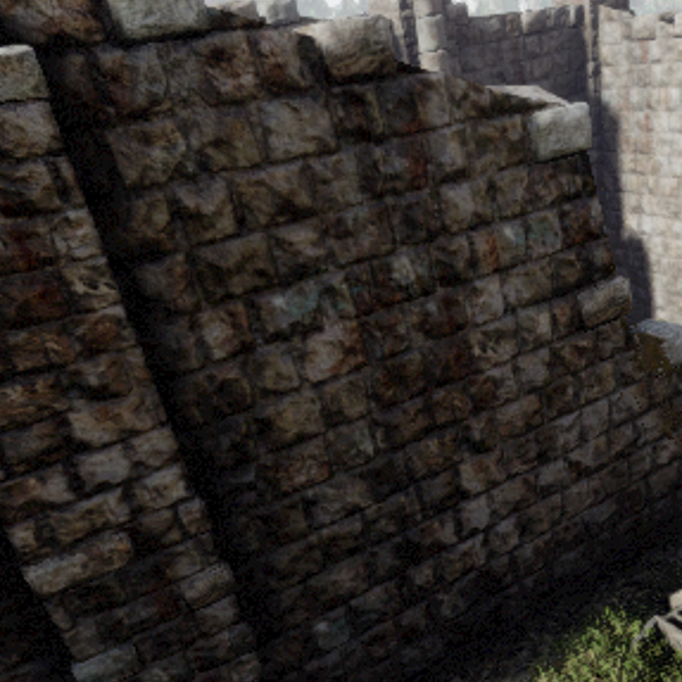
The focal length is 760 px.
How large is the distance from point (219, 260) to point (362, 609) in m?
3.86

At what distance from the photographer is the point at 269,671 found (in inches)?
299

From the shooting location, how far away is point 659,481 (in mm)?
9557

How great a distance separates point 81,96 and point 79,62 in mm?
206

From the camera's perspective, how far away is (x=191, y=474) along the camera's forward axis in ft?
22.5

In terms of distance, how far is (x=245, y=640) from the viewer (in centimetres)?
691

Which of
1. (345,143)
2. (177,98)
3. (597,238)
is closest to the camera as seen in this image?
(177,98)

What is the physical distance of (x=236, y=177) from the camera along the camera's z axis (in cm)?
657

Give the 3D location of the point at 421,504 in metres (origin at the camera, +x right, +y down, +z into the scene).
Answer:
(0.88, 1.76, 7.96)

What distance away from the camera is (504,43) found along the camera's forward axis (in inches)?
707

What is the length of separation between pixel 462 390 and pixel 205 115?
11.3ft

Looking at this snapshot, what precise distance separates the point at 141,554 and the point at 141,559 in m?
0.04

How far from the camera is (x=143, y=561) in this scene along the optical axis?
6.42 meters

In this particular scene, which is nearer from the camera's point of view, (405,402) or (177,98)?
(177,98)

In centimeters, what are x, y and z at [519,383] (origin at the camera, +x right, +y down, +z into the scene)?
(197, 47, 819)

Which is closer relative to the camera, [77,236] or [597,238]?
[77,236]

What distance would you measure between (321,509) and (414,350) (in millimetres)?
1805

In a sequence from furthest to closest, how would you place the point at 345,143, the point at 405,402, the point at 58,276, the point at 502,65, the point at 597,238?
the point at 502,65 → the point at 597,238 → the point at 405,402 → the point at 345,143 → the point at 58,276

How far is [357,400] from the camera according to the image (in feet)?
24.3

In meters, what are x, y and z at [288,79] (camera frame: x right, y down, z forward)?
(-0.33, -2.00, 6.59)

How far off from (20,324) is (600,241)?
5645mm

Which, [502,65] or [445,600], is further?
[502,65]

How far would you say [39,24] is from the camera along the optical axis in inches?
231
